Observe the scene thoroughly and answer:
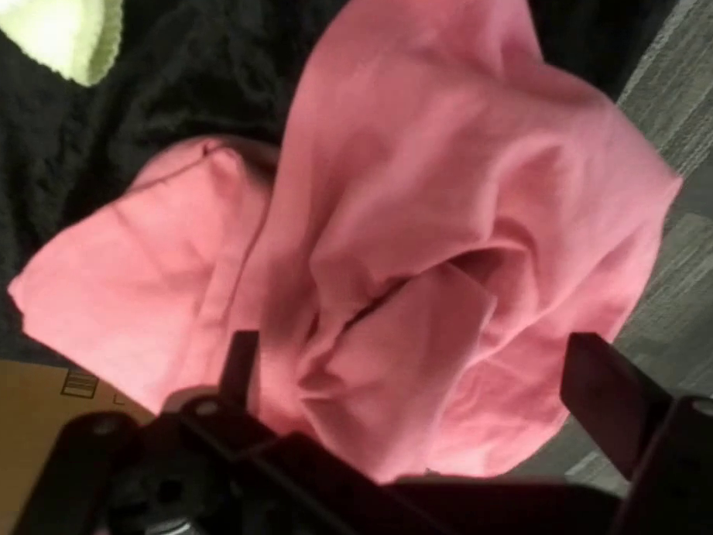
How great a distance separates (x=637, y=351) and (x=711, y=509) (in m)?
1.576

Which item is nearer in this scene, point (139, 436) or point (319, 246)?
point (139, 436)

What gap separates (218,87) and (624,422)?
0.139 m

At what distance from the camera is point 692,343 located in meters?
1.496

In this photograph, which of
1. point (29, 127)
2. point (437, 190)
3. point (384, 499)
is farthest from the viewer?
point (29, 127)

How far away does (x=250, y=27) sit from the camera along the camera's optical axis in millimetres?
157

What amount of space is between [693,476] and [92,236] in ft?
0.546

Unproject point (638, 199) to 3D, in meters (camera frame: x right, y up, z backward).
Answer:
(0.074, 0.018, -0.157)

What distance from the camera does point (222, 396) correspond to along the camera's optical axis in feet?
0.386

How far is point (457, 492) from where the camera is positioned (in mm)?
95

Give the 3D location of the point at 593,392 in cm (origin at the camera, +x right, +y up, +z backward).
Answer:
(6.0, -3.2, -14.9)

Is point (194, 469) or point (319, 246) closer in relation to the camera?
point (194, 469)

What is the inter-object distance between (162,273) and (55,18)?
0.085 metres

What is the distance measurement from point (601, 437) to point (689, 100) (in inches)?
43.80

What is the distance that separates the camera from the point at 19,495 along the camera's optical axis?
0.552 metres

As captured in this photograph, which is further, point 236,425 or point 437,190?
point 437,190

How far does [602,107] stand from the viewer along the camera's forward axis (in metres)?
0.145

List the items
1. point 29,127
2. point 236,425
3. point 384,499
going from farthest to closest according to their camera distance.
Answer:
1. point 29,127
2. point 236,425
3. point 384,499

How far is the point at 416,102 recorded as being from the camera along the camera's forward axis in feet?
0.465

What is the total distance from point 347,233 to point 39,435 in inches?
24.03

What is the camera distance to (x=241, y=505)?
0.310 ft

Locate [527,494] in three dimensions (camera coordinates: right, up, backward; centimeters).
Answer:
(2.8, -3.7, -9.6)

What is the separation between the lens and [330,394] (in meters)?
0.158
